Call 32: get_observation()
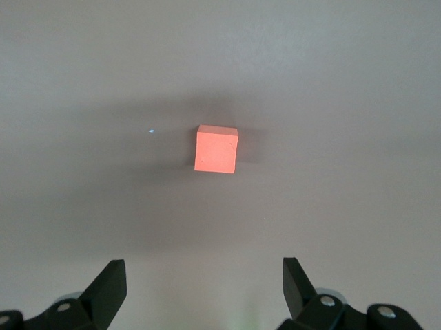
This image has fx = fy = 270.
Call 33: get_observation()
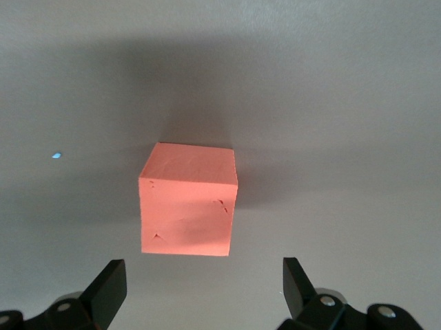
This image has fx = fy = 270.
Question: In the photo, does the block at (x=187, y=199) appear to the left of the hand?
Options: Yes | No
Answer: Yes

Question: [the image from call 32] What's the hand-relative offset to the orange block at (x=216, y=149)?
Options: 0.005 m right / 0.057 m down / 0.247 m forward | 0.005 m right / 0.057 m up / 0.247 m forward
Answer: 0.005 m right / 0.057 m up / 0.247 m forward

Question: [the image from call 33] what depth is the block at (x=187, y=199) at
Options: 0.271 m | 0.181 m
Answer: 0.181 m

